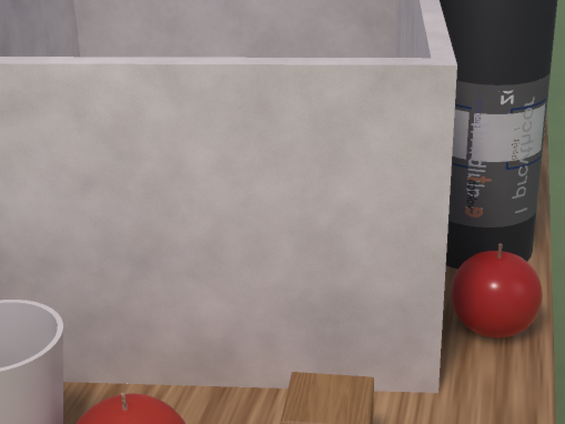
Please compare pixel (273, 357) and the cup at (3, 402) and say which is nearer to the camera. the cup at (3, 402)
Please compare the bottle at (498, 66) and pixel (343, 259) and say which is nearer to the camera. pixel (343, 259)
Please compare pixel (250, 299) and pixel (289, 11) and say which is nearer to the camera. pixel (250, 299)
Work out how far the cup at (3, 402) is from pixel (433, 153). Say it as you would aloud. twenty-seven centimetres
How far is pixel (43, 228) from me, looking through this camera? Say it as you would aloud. sixty-one centimetres
